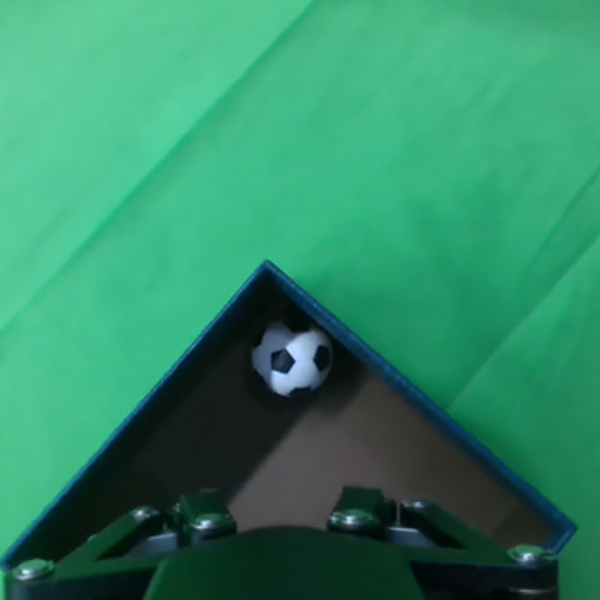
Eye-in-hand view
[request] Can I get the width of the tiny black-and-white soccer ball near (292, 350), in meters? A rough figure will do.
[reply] 0.03
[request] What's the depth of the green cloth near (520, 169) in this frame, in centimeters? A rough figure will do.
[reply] 36
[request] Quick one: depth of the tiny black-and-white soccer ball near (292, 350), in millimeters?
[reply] 309
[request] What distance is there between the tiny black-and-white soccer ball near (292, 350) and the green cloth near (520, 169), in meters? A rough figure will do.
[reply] 0.14
